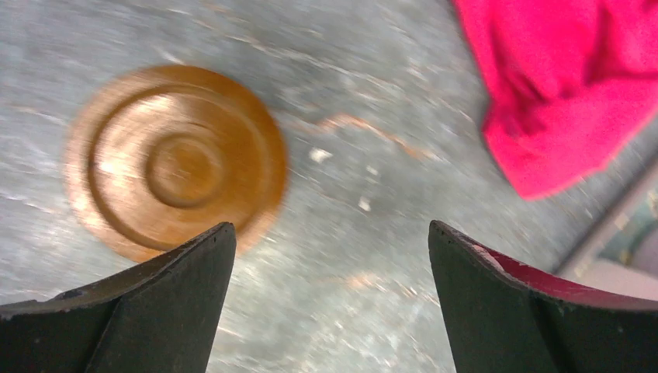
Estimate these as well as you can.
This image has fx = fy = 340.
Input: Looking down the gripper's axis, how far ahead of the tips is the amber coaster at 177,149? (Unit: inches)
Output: 2.0in
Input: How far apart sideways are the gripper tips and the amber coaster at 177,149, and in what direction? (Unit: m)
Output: 0.082m to the left
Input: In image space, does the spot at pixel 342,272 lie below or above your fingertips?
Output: below
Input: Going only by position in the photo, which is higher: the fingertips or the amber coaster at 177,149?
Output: the amber coaster at 177,149
